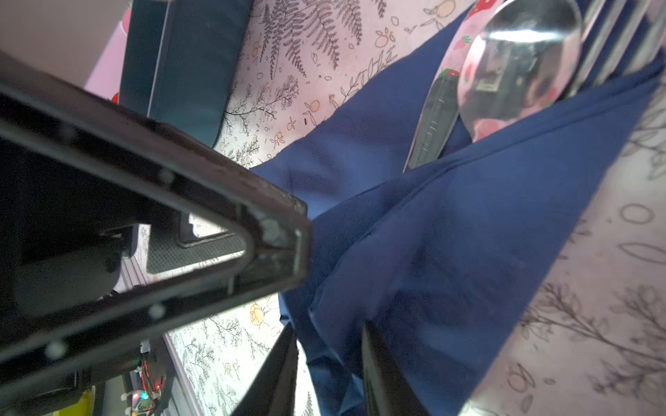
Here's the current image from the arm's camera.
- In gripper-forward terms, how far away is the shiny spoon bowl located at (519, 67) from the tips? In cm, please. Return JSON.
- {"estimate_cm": 2.9}
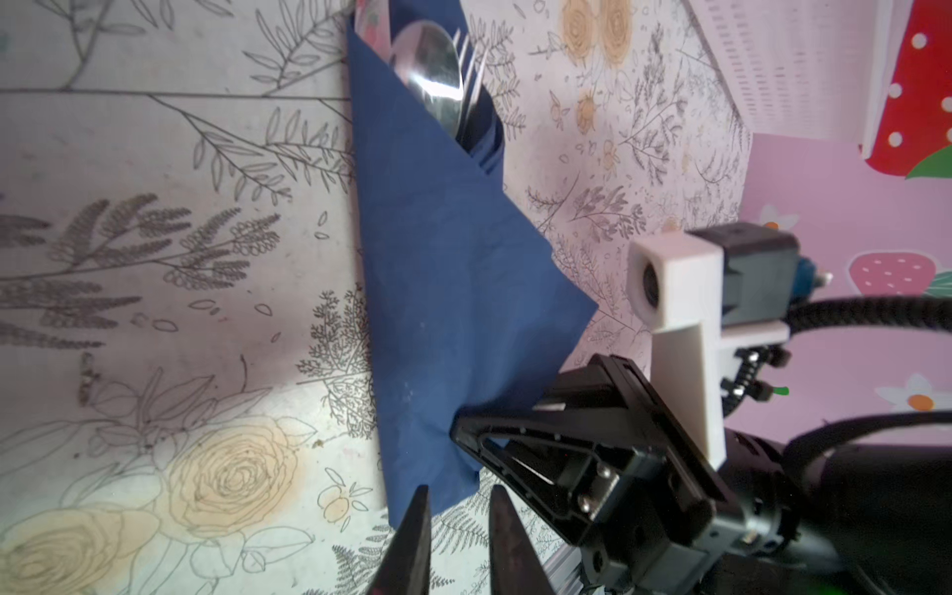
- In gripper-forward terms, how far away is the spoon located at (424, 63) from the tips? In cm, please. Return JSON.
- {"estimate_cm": 9.1}
